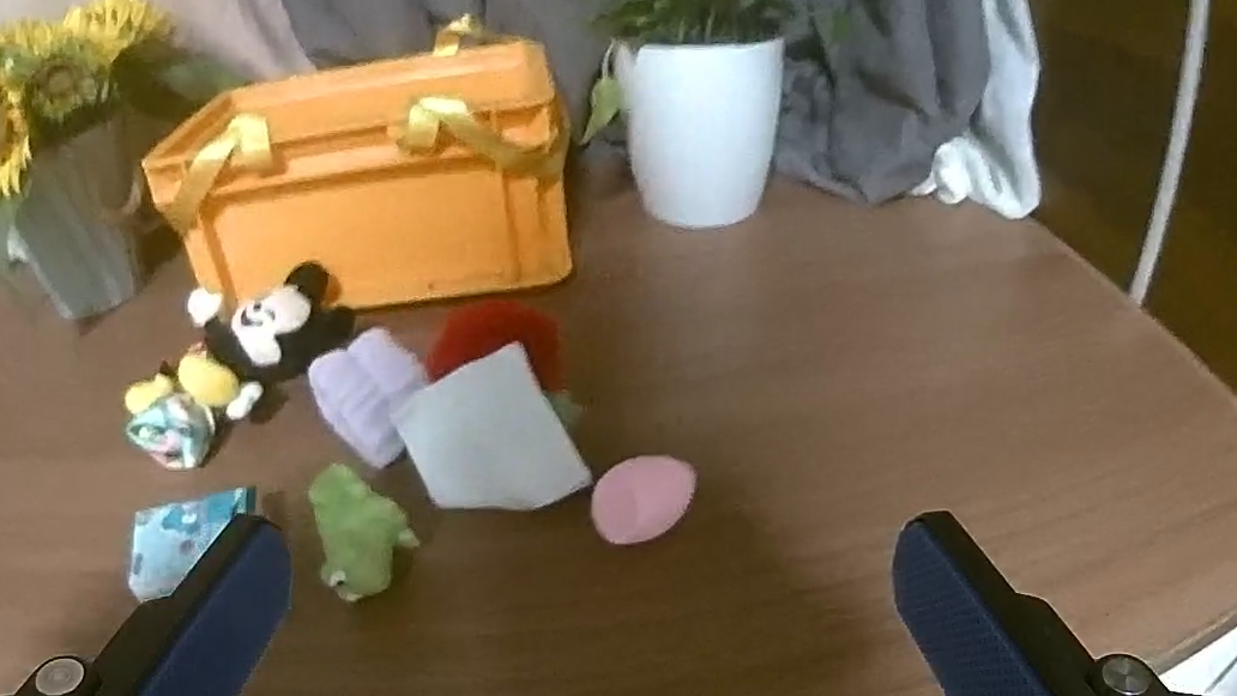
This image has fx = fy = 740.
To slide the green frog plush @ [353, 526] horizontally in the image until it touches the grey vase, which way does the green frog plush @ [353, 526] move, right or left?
left

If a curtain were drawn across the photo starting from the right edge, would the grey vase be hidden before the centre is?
no

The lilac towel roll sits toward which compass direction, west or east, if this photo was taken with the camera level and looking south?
east

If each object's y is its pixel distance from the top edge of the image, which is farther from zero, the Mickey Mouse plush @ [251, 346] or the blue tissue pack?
the blue tissue pack

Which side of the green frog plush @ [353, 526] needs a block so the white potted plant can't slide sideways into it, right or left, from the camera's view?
right

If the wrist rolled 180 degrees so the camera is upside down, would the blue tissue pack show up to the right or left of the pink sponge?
right

